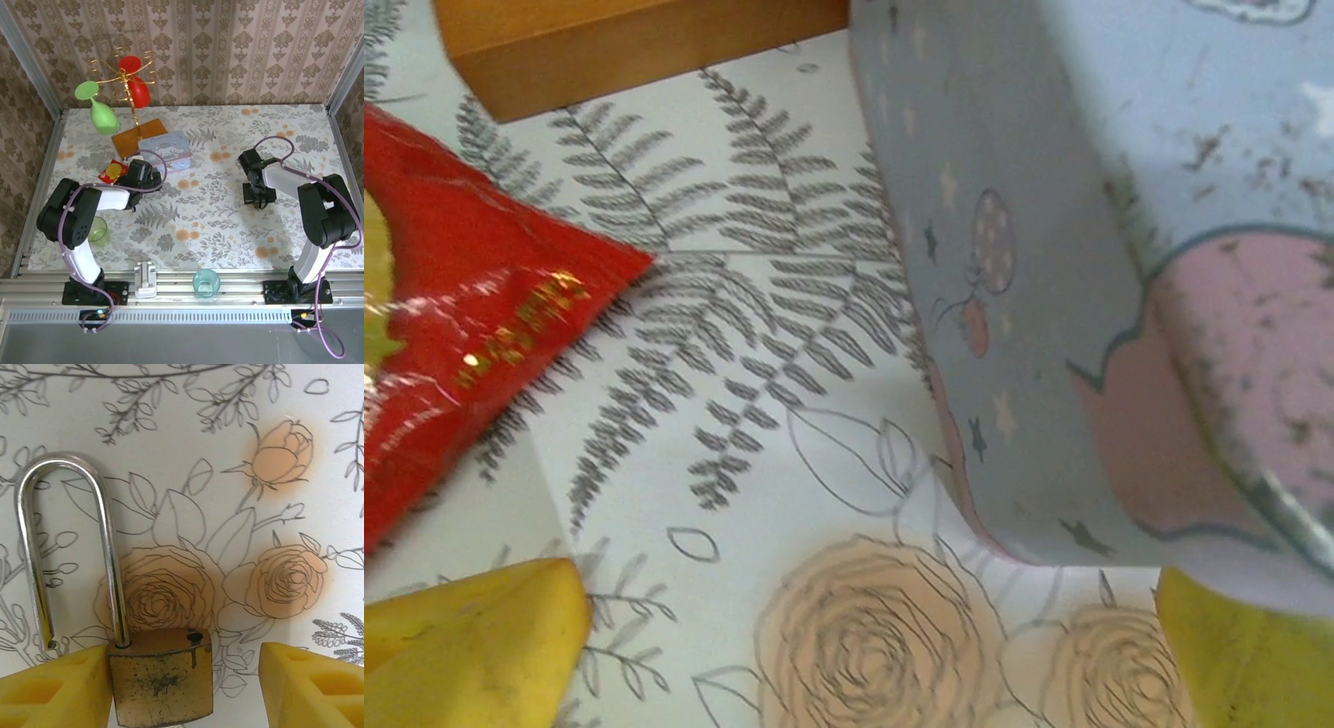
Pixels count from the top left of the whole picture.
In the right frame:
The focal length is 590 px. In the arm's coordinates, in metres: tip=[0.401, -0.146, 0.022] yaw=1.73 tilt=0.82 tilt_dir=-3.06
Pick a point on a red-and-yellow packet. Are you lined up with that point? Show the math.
Red-and-yellow packet: at (469, 349)
Where the gripper would land if lowered vertically: (862, 581)
Offset right in the picture ≈ -0.064 m
Offset up in the picture ≈ 0.036 m
Picture right, in the arm's axes = (cos(yaw), sin(yaw)) = (cos(1.73), sin(1.73)) = (-0.159, 0.987)
Picture up, in the arm's axes = (-sin(yaw), cos(yaw)) = (-0.987, -0.159)
Move = offset right * picture right + offset up * picture up = -0.064 * (-0.159, 0.987) + 0.036 * (-0.987, -0.159) = (-0.025, -0.069) m
Goal = tip + move = (0.401, -0.146) + (-0.025, -0.069) = (0.376, -0.215) m
Length of the move = sqrt((-0.025)^2 + (-0.069)^2) = 0.073 m
Lined up (within 0.02 m)? 0.073 >= 0.02, so no
